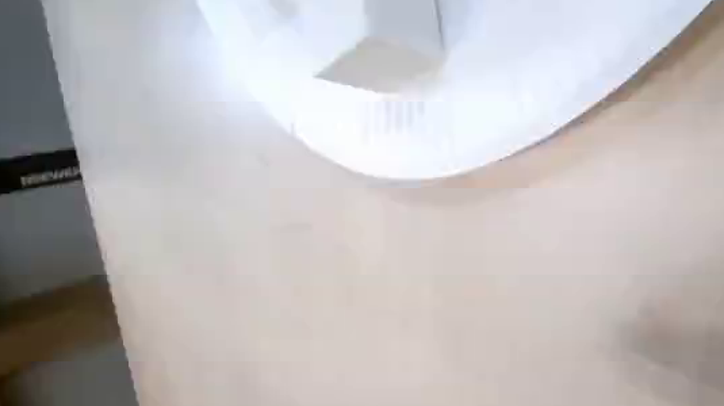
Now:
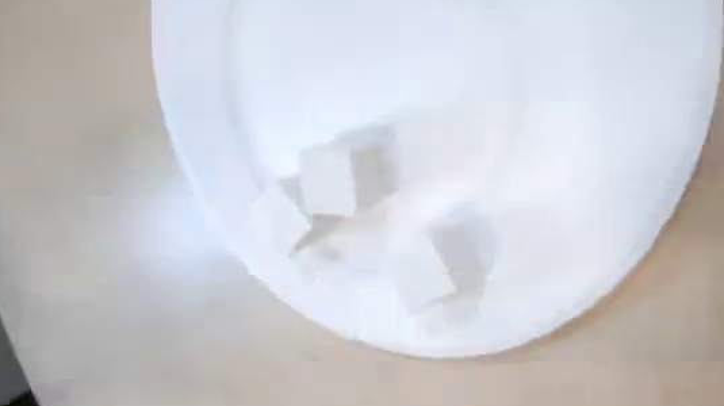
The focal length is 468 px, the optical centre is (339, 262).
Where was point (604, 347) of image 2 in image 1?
[555, 237]
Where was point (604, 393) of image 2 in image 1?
[536, 307]
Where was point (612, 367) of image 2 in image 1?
[557, 271]
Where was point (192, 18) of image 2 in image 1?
out of view
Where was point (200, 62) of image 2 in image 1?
out of view
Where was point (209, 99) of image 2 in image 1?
out of view
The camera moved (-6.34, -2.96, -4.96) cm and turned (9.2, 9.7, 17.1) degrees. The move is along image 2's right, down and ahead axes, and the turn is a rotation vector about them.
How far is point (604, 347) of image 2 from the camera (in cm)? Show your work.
In image 1: (555, 237)
Lens distortion: small
Without the rotation = (555, 237) rotated by (-9.2, -9.7, -17.1) degrees = (460, 263)
Disparity in x = 460 − 604 = -144 px
Pixels from centre = 460 − 339 = 121 px
Depth = (focal length × move right − pixels from centre × move ahead) ÷ disparity = (468 × (-6.34) − 121 × (-4.96)) ÷ (-144) = (-2967.12 − (-600.16)) ÷ (-144) = -2366.96 ÷ (-144) = 16.4 cm
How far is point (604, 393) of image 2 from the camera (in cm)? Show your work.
In image 1: (536, 307)
Lens distortion: small
Without the rotation = (536, 307) rotated by (-9.2, -9.7, -17.1) degrees = (467, 332)
Disparity in x = 467 − 604 = -137 px
Pixels from centre = 467 − 339 = 128 px
Depth = (focal length × move right − pixels from centre × move ahead) ÷ disparity = (468 × (-6.34) − 128 × (-4.96)) ÷ (-137) = (-2967.12 − (-634.88)) ÷ (-137) = -2332.24 ÷ (-137) = 17.0 cm
